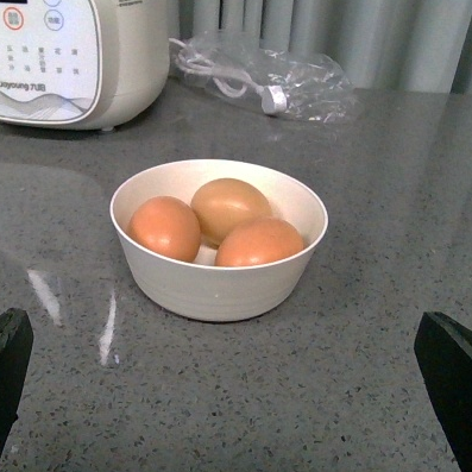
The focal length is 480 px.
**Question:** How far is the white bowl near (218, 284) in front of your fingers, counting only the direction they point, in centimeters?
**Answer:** It's 10.1 cm.

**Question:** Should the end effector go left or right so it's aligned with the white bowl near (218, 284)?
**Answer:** Right, as far as I can tell.

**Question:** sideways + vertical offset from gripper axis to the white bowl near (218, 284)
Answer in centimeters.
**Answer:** It's 1.1 cm to the right and 6.8 cm down in the gripper's frame.

